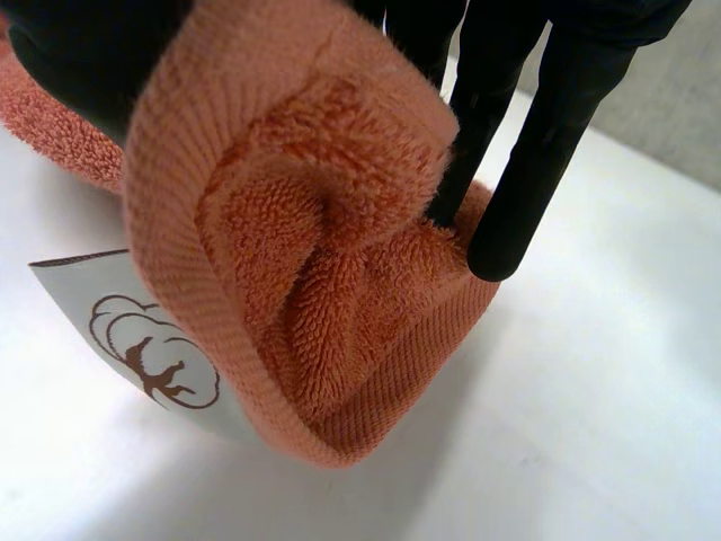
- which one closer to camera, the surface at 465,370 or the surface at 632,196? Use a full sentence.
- The surface at 465,370 and the surface at 632,196 differ in depth, and the closer of them is the surface at 465,370.
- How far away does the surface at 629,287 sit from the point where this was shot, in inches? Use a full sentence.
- The z-distance from the camera to the surface at 629,287 is 11.0 inches.
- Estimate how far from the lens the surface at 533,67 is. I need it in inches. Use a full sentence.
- Relative to the camera, the surface at 533,67 sits at a depth of 23.5 inches.
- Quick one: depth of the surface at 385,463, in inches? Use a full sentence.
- Judging by eye, the surface at 385,463 is 5.7 inches from the camera.
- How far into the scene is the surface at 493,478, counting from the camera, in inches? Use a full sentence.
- From where the picture was taken, the surface at 493,478 is about 6.0 inches away.
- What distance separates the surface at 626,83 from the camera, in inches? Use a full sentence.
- Seen from the camera, the surface at 626,83 lies at a depth of 21.6 inches.
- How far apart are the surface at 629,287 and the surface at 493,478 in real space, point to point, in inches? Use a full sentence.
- The estimated distance from the surface at 493,478 to the surface at 629,287 is 7.4 inches.
